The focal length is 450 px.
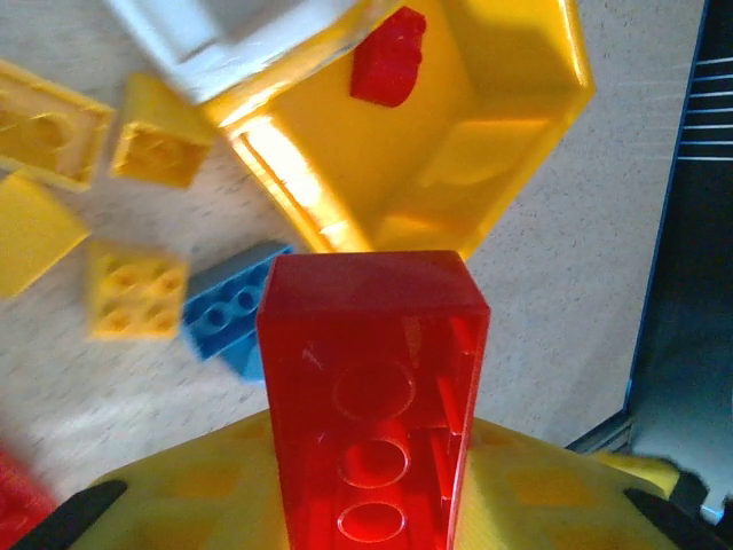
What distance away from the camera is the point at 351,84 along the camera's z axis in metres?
0.243

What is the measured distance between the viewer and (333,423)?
73 mm

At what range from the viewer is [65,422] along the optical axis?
19.8 cm

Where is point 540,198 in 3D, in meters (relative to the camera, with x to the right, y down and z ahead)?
(0.149, -0.065, 0.383)

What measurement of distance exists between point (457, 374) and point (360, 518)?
0.116ft

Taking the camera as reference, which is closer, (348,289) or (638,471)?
(348,289)

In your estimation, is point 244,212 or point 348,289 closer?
point 348,289

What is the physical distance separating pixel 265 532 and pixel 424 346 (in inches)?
1.34

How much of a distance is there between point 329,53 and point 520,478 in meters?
0.146

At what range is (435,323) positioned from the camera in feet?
0.221

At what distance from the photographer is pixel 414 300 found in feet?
0.223

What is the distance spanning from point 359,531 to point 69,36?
198 millimetres

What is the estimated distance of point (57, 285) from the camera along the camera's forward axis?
0.185m

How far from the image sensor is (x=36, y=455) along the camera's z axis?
7.64 inches

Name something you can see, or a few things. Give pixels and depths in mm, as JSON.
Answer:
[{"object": "red lego", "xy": [369, 390], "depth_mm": 71}, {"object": "yellow container", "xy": [504, 138], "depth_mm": 257}]

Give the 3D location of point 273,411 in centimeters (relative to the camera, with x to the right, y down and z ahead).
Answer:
(-1.5, 2.2, 7.1)

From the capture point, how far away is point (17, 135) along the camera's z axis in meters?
0.150

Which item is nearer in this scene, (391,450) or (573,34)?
(391,450)
